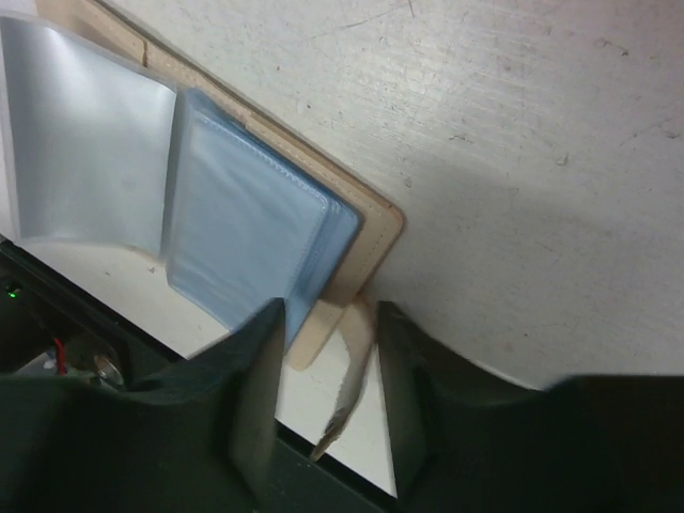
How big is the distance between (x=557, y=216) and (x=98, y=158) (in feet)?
0.55

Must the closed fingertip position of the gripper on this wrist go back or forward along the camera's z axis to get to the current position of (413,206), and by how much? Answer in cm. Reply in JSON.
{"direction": "back", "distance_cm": 2.5}

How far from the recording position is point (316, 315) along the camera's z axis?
0.17 metres

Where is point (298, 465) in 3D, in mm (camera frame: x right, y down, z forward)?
(-26, 131, 261)

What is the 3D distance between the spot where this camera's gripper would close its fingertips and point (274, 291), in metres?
0.04

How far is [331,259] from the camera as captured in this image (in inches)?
5.80

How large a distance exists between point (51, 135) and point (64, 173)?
16mm

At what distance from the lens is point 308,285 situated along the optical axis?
6.36 inches

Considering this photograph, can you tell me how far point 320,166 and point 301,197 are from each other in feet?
0.04

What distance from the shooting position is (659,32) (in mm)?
78

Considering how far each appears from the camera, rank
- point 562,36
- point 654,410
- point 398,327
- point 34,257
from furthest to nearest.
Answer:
point 34,257
point 398,327
point 562,36
point 654,410

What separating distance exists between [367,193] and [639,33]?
0.07m

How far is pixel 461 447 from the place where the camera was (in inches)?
2.10

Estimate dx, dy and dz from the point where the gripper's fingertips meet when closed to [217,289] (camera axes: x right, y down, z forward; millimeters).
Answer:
(-54, -3, 47)

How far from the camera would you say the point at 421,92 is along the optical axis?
4.15 inches

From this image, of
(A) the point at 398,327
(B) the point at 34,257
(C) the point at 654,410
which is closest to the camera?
(C) the point at 654,410

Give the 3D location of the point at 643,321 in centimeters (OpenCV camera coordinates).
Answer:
(7.8, 1.7, 10.7)

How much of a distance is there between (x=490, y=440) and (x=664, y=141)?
0.08 m

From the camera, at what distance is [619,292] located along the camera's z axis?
0.11 m

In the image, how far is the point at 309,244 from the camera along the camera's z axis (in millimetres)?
150

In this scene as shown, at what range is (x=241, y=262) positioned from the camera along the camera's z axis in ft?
0.58

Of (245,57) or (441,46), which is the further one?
(245,57)

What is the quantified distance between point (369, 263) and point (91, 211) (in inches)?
4.94

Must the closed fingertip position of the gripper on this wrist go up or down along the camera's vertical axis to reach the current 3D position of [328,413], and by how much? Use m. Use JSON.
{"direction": "down", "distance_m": 0.060}

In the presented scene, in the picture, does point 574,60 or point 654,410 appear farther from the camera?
point 574,60

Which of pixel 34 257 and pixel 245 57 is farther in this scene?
pixel 34 257

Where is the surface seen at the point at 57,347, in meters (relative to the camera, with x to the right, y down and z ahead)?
(-0.226, 0.074, 0.333)
